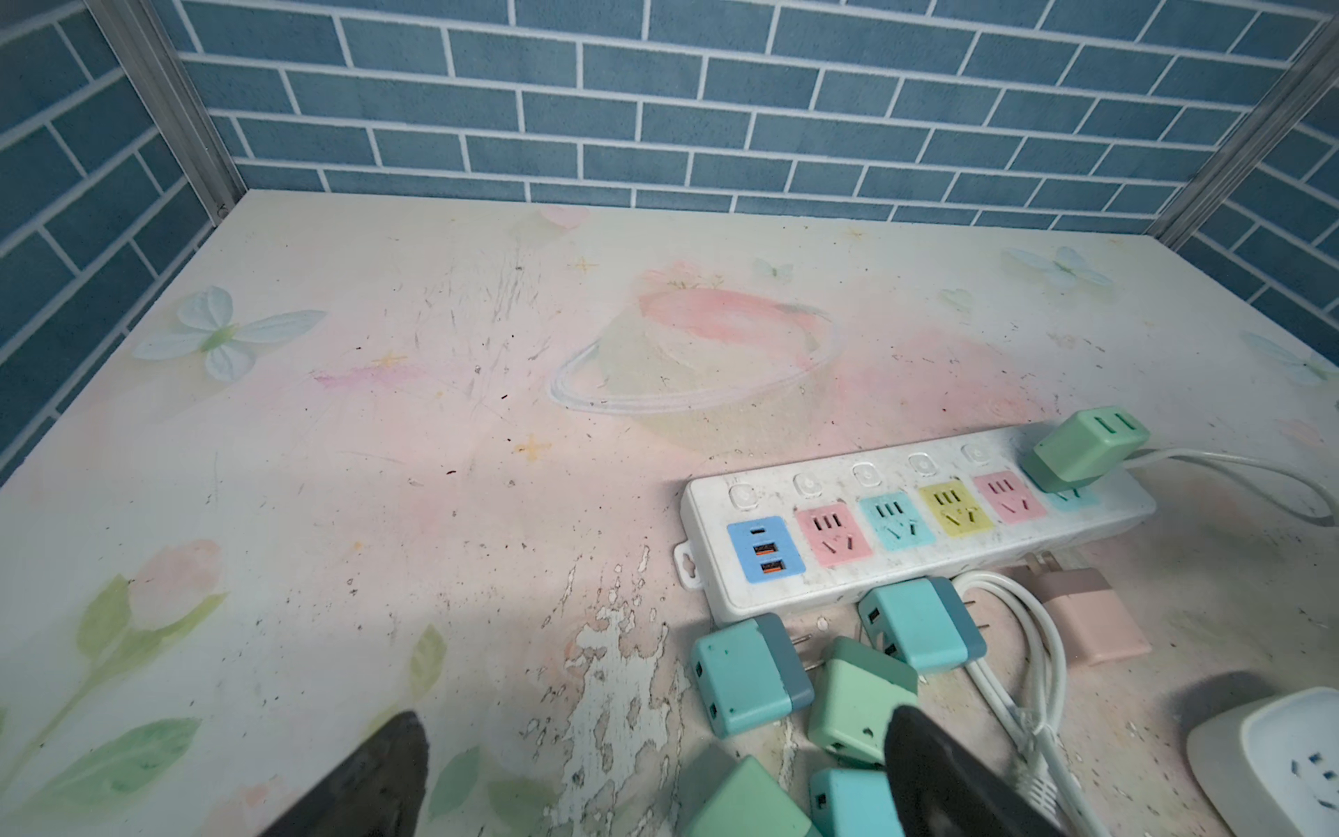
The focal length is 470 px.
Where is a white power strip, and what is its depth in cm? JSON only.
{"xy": [806, 533], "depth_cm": 26.6}
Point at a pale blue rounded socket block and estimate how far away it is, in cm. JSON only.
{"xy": [746, 667], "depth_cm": 22.2}
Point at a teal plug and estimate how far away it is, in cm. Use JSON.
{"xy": [1104, 434], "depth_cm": 27.1}
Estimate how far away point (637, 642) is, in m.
0.252
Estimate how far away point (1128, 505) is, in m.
0.304
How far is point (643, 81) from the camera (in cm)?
49.0
